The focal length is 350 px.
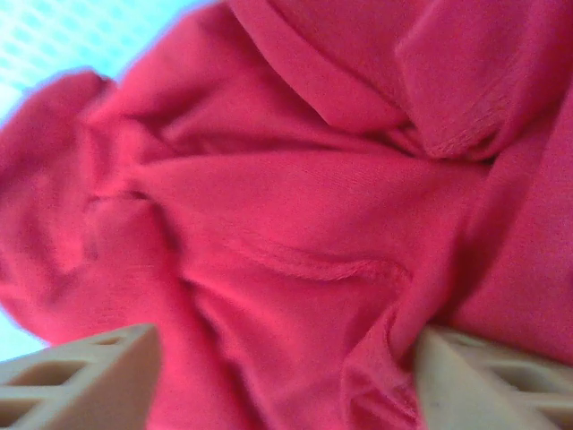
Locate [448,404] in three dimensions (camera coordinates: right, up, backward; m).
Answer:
(0.037, -0.043, -0.078)

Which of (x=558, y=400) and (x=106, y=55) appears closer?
(x=558, y=400)

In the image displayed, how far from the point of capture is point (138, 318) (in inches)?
5.24

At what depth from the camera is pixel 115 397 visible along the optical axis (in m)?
0.074

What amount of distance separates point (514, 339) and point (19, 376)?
10.1 cm

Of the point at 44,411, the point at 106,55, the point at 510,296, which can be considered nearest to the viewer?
the point at 44,411

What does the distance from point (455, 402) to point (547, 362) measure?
0.020 metres

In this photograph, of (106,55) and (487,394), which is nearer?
(487,394)

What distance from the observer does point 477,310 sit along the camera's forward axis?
0.081 m

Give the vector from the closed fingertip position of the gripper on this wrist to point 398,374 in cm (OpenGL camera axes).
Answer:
(2.9, -0.8, 0.4)

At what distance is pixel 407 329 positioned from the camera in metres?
0.087

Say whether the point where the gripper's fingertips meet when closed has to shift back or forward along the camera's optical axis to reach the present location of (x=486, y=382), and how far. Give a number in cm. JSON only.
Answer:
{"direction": "back", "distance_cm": 3.0}

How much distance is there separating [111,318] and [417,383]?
0.361 ft

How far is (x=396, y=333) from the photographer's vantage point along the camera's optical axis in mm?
89

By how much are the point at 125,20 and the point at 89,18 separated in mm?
17

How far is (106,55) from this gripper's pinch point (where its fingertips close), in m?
0.190

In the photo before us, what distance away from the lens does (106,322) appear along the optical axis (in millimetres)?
135

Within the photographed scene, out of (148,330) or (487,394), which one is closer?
(487,394)

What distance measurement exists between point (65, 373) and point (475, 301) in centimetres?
9.2

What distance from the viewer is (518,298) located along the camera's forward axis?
75 mm

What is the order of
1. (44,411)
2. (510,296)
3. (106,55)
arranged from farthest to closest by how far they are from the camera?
(106,55) > (510,296) > (44,411)

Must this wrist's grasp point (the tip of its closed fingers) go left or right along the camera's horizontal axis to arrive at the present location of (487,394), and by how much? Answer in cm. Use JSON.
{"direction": "right", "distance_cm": 3.6}

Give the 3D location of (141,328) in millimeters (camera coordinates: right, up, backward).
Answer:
(-36, -29, -89)

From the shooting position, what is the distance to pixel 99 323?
135 millimetres

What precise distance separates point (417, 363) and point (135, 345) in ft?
0.235

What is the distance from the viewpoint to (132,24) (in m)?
0.190

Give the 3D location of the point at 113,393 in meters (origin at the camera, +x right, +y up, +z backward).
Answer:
(-0.036, -0.038, -0.073)
